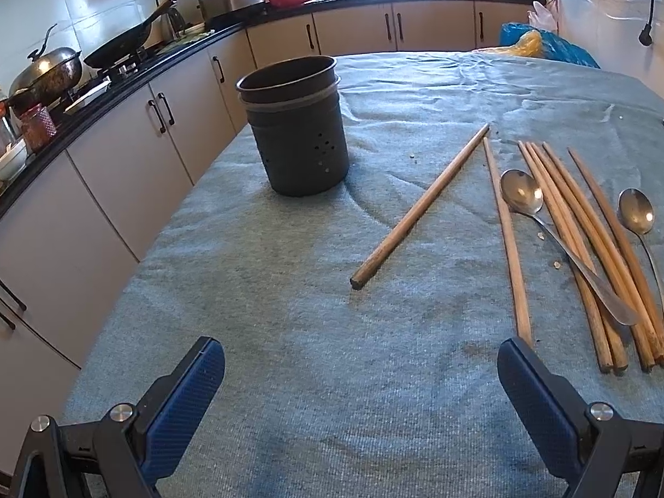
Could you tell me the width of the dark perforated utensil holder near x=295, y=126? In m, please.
Approx. 0.071 m.
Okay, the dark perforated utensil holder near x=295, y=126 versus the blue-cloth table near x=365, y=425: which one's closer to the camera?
The blue-cloth table.
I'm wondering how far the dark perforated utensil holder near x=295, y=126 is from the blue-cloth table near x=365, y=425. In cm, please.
Approx. 20.2 cm.
